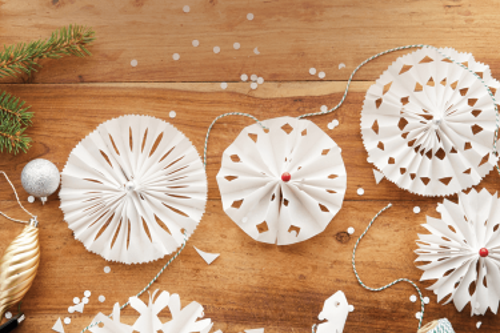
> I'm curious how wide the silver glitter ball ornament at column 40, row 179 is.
0.040 metres
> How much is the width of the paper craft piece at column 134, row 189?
0.151 metres
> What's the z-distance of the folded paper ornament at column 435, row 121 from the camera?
0.564 metres
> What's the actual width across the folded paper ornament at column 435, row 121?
0.149 metres
